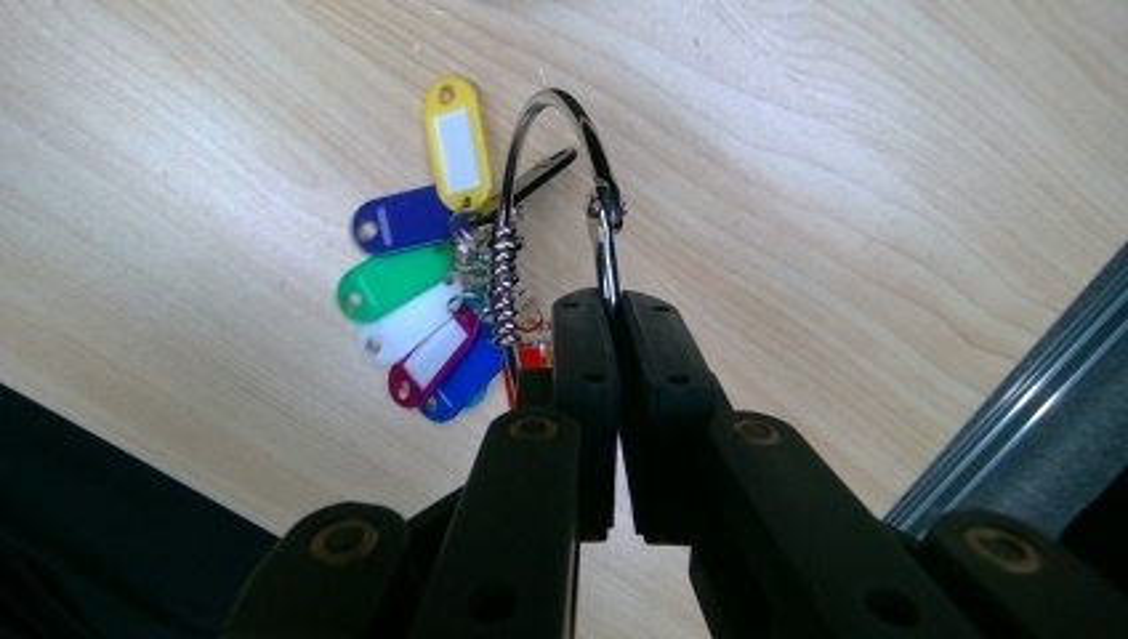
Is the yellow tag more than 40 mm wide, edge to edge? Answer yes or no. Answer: No
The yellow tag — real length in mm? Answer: 46 mm
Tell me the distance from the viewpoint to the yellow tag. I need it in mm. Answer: 202 mm
